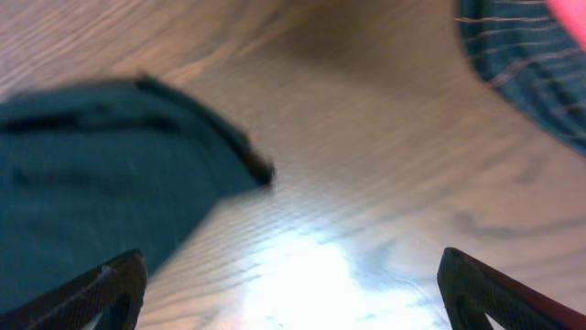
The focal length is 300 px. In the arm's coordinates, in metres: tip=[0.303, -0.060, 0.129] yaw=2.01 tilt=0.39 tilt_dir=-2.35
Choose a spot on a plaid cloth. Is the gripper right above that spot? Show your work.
Plaid cloth: at (527, 56)
Spot straight below the gripper: (316, 195)
Offset right in the image: about 0.138 m
Offset up in the image: about 0.100 m
Image right, in the arm's axes = (cos(yaw), sin(yaw)) = (cos(2.01), sin(2.01)) = (-0.425, 0.905)
Image up, in the arm's axes = (-sin(yaw), cos(yaw)) = (-0.905, -0.425)
Move = offset right * image right + offset up * image up = 0.138 * (-0.425, 0.905) + 0.100 * (-0.905, -0.425) = (-0.149, 0.082) m
Goal = tip + move = (0.303, -0.060) + (-0.149, 0.082) = (0.154, 0.022) m
Length of the move = sqrt((-0.149)^2 + 0.082^2) = 0.170 m
Lined up (within 0.02 m)? 0.170 >= 0.02, so no
